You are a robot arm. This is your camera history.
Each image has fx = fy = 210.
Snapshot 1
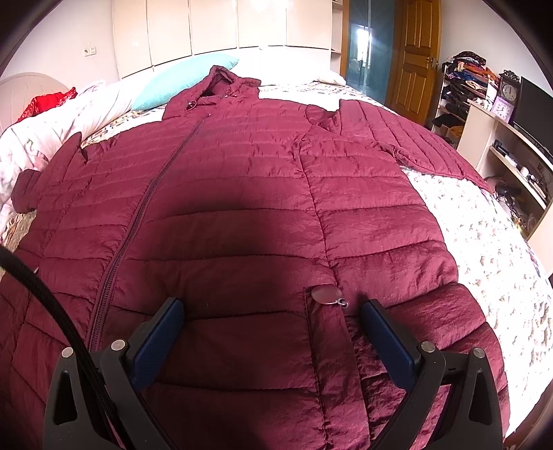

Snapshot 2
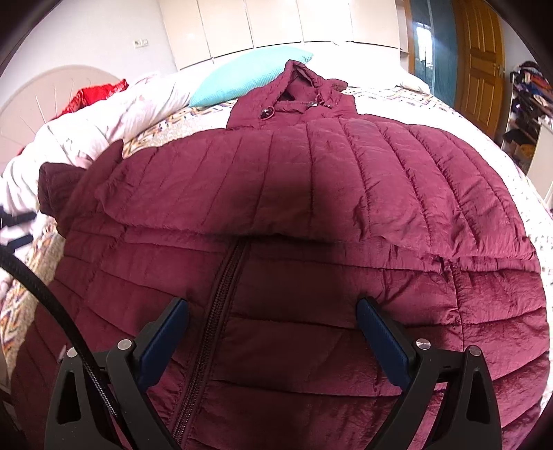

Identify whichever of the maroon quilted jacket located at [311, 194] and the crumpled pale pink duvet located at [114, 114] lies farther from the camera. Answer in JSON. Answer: {"estimate": "crumpled pale pink duvet"}
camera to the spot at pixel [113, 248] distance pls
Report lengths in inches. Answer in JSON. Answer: {"estimate_in": 6.1}
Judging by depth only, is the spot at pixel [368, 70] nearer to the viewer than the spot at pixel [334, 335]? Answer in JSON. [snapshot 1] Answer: {"estimate": false}
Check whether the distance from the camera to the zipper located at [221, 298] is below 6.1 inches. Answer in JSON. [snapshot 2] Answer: {"estimate": true}
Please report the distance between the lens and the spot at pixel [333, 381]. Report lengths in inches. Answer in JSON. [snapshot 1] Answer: {"estimate_in": 3.2}
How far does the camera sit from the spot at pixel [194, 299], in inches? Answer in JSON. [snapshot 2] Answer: {"estimate_in": 4.5}
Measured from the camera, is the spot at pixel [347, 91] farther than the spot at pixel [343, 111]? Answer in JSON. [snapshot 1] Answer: {"estimate": true}
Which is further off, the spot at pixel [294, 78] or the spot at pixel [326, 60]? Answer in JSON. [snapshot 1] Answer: {"estimate": "spot at pixel [326, 60]"}
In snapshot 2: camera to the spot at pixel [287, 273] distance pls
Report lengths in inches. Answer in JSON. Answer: {"estimate_in": 4.5}
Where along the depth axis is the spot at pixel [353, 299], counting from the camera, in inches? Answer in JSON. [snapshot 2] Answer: {"estimate_in": 3.9}
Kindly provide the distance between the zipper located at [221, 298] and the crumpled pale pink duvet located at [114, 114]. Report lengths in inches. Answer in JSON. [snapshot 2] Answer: {"estimate_in": 30.6}
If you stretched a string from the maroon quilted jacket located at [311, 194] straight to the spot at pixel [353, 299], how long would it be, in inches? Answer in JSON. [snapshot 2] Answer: {"estimate_in": 2.9}
